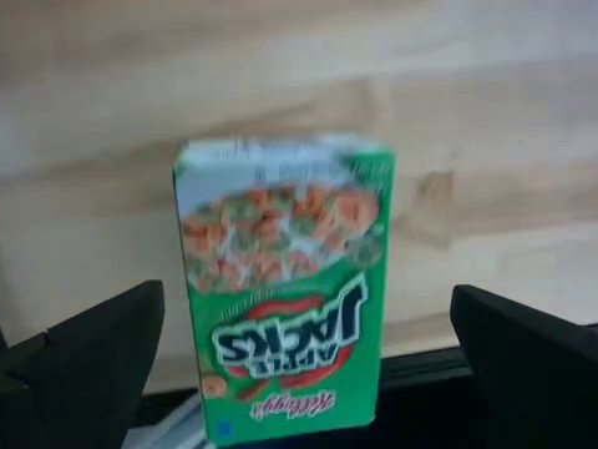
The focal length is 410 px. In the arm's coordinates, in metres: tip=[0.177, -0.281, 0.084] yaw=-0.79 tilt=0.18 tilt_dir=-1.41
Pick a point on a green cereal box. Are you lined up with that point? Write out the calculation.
Green cereal box: pixel (282, 287)
Spot straight below the gripper: (286, 236)
Offset right in the image ≈ -0.001 m
Offset up in the image ≈ -0.020 m
Image right, in the arm's axes = (cos(yaw), sin(yaw)) = (cos(-0.79), sin(-0.79)) = (0.704, -0.710)
Image up, in the arm's axes = (-sin(yaw), cos(yaw)) = (0.710, 0.704)
Move = offset right × image right + offset up × image up = -0.001 × (0.704, -0.710) + (-0.020) × (0.710, 0.704) = (-0.015, -0.013) m
New position = tip + move = (0.177, -0.281) + (-0.015, -0.013) = (0.162, -0.294) m
Distance to move = √((-0.015)² + (-0.013)²) = 0.01985 m
Lined up (within 0.02 m)? 0.01985 < 0.02, so yes
